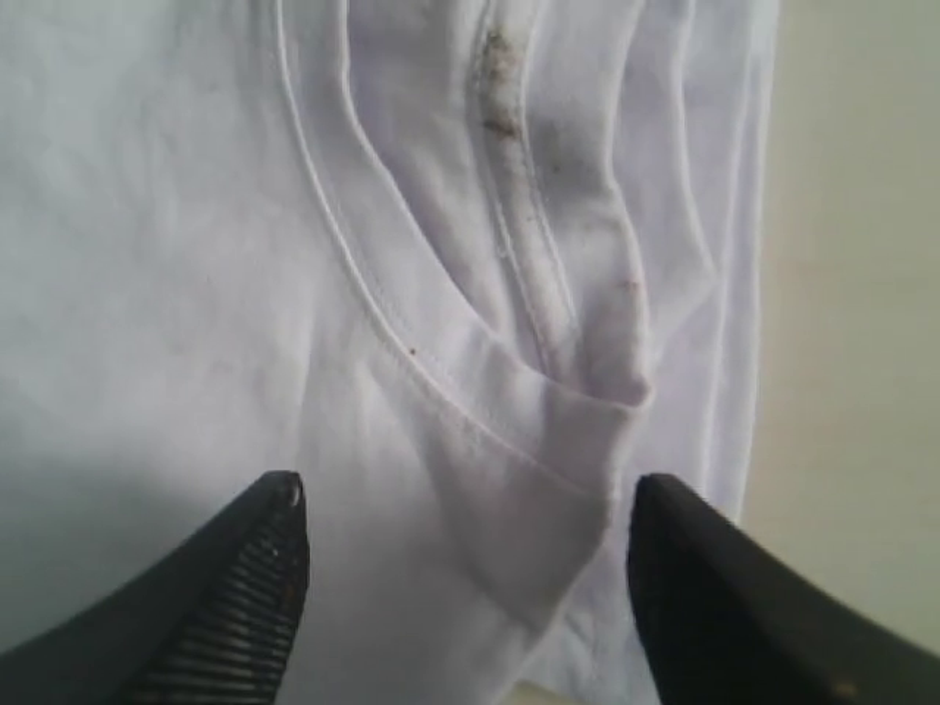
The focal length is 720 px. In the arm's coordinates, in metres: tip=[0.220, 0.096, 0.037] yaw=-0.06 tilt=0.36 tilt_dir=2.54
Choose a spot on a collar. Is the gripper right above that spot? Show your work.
Collar: at (442, 388)
Where the gripper would land: (517, 442)
Offset right in the picture ≈ -0.018 m
Offset up in the picture ≈ 0.011 m
Picture right, in the arm's axes = (cos(yaw), sin(yaw)) = (cos(-0.06), sin(-0.06)) = (0.998, -0.060)
Picture up, in the arm's axes = (-sin(yaw), cos(yaw)) = (0.060, 0.998)
Move = offset right × picture right + offset up × picture up = -0.018 × (0.998, -0.060) + 0.011 × (0.060, 0.998) = (-0.017, 0.012) m
Target = tip + move = (0.220, 0.096) + (-0.017, 0.012) = (0.203, 0.108) m
Length of the move = √((-0.017)² + 0.012²) = 0.021 m
Lined up (within 0.02 m)? 0.021 ≥ 0.02, so no
